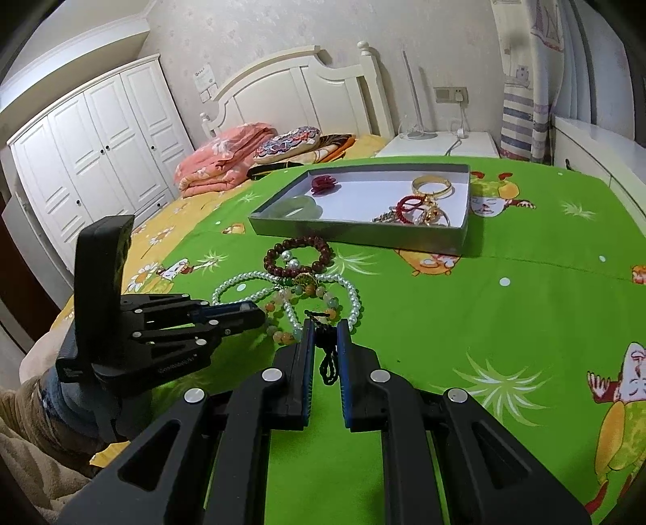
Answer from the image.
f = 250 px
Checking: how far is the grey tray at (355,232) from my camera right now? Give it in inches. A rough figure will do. ~10 inches.
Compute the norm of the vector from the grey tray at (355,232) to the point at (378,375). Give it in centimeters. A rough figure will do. ~20 centimeters.
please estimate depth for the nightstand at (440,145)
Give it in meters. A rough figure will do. ~0.88 meters.
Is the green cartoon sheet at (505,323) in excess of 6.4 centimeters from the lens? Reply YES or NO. YES.
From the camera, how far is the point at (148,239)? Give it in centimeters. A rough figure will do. ~120 centimeters.
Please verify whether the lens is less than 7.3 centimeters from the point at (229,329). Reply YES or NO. NO.
